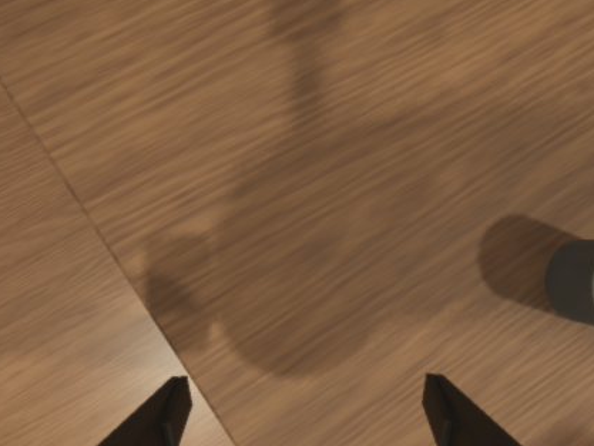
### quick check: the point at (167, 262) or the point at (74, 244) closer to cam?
The point at (167, 262)

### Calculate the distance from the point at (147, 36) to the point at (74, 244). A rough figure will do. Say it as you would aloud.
Seventy-three centimetres

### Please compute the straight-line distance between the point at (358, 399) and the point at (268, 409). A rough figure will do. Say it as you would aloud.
Four centimetres

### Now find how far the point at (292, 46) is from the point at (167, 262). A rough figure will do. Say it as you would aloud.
Eleven centimetres

